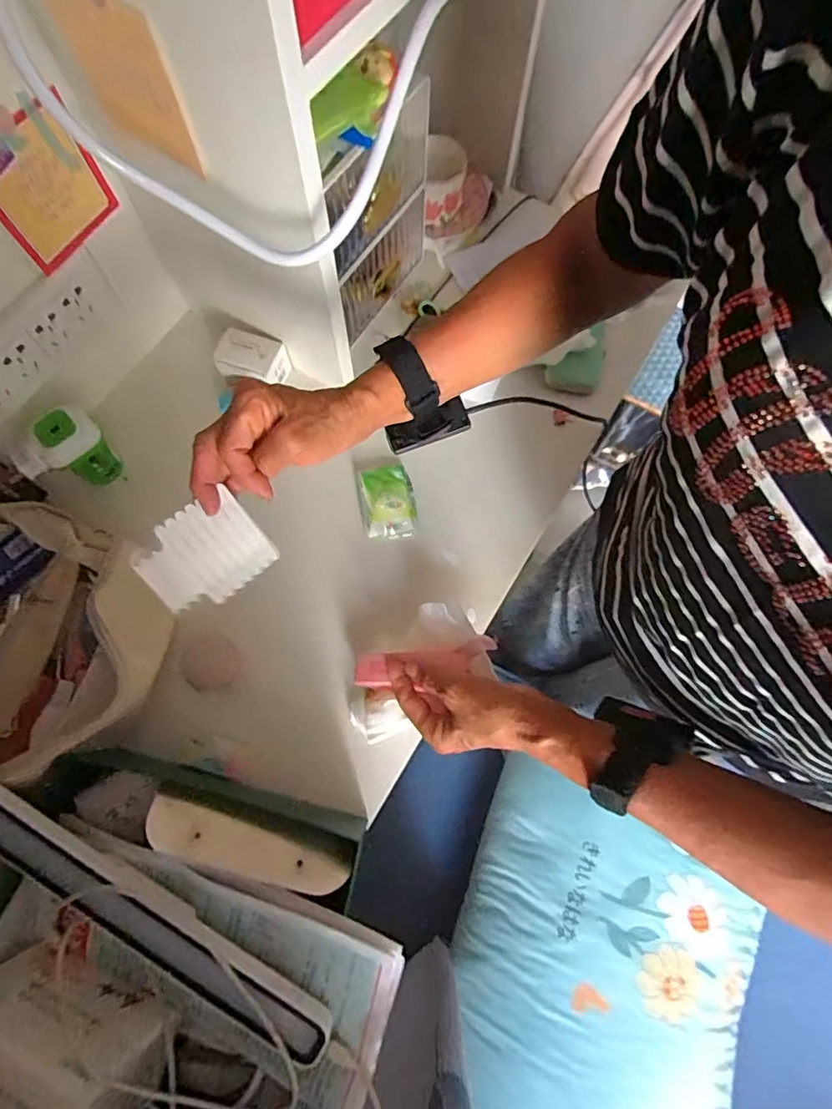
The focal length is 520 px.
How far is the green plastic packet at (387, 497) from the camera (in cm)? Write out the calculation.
Edges: (387, 463), (387, 539)
Physical size ≈ 8.2 cm
Size in pixels = 539 - 463 = 76 px
Depth = focal length · physical size / size in pixels = 520 · 8.2 / 76 = 56.1 cm
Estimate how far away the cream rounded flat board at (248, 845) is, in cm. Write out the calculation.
Edges: (147, 817), (344, 885)
Physical size ≈ 16.8 cm
Size in pixels = √((344 - 147)² + (885 - 817)²) = 208 px
Depth = focal length · physical size / size in pixels = 520 · 16.8 / 208 = 42.0 cm
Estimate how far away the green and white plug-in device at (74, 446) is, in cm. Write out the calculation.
Edges: (11, 457), (118, 457)
Physical size ≈ 11.1 cm
Size in pixels = 118 - 11 = 107 px
Depth = focal length · physical size / size in pixels = 520 · 11.1 / 107 = 53.9 cm
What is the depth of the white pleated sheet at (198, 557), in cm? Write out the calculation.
Edges: (155, 594), (250, 516)
Physical size ≈ 8.6 cm
Size in pixels = √((250 - 155)² + (594 - 516)²) = 123 px
Depth = focal length · physical size / size in pixels = 520 · 8.6 / 123 = 36.4 cm
